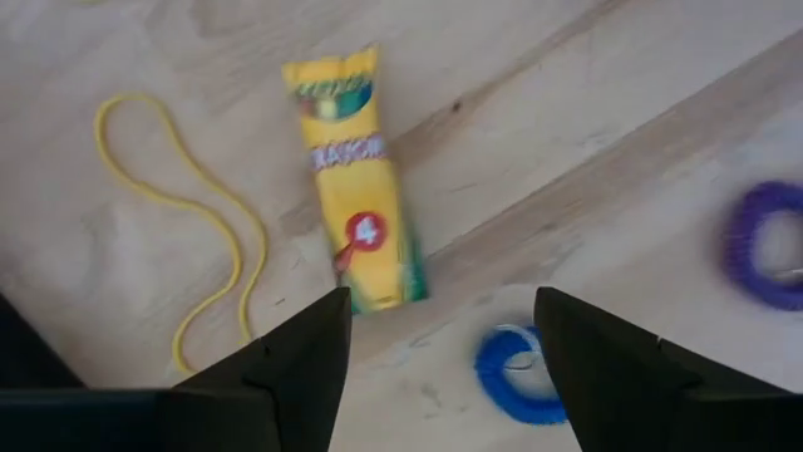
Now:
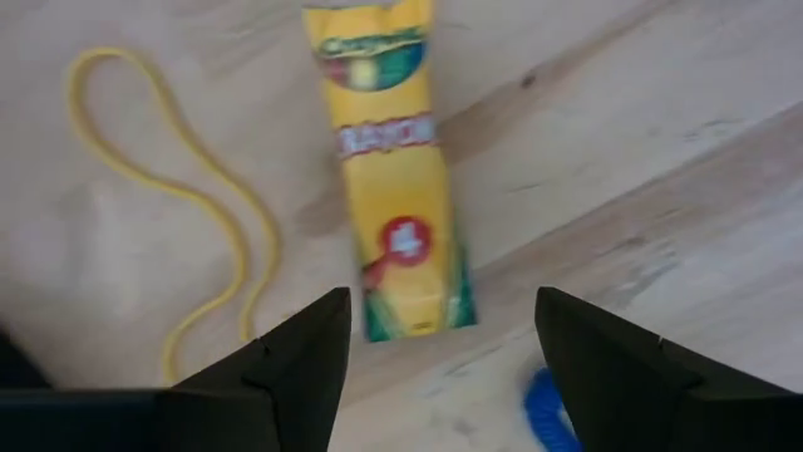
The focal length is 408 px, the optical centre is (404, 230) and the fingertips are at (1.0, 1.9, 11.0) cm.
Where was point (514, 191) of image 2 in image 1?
[452, 191]
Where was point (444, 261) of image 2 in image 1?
[399, 247]
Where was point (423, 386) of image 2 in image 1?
[392, 355]
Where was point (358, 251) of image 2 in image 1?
[330, 243]
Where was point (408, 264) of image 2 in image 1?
[369, 249]
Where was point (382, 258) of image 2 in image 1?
[348, 246]
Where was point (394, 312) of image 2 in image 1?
[361, 289]
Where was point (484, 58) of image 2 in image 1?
[421, 90]
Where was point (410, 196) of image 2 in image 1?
[368, 196]
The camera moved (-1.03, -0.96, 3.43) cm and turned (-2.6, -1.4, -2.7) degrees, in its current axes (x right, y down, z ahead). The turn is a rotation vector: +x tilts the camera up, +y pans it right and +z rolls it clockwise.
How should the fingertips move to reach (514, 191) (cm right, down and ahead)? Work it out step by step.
In image 1: (452, 191)
Lens distortion: small
Without the rotation = (452, 191) rotated by (2.6, 1.4, 2.7) degrees = (465, 175)
Parallax in x = 465 - 514 = -49 px
Pixels from centre = 465 - 404 = 61 px
Depth = (focal length · move right - pixels from centre · move ahead) / parallax = (408 · (-1.03) - 61 · 3.43) / (-49) = (-420.24 - 209.23) / (-49) = -629.47 / (-49) = 12.8 cm
Right of the camera = (x - centre x) · depth / focal length = (514 - 404) · 12.8 / 408 = 3.5 cm
Down from the camera = (y - centre y) · depth / focal length = (191 - 230) · 12.8 / 408 = -1.2 cm
Offset = (right, down, depth) - fingertips = (3.5, -1.2, 12.8) - (1.0, 1.9, 11.0) = (2.5, -3.1, 1.8) cm
Between the fingers? no
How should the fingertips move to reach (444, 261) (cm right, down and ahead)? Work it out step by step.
In image 1: (399, 247)
Lens distortion: small
Without the rotation = (399, 247) rotated by (2.6, 1.4, 2.7) degrees = (409, 228)
Parallax in x = 409 - 444 = -35 px
Pixels from centre = 409 - 404 = 5 px
Depth = (focal length · move right - pixels from centre · move ahead) / parallax = (408 · (-1.03) - 5 · 3.43) / (-35) = (-420.24 - 17.15) / (-35) = -437.39 / (-35) = 12.5 cm
Right of the camera = (x - centre x) · depth / focal length = (444 - 404) · 12.5 / 408 = 1.2 cm
Down from the camera = (y - centre y) · depth / focal length = (261 - 230) · 12.5 / 408 = 0.9 cm
Offset = (right, down, depth) - fingertips = (1.2, 0.9, 12.5) - (1.0, 1.9, 11.0) = (0.2, -1.0, 1.5) cm
Between the fingers? no
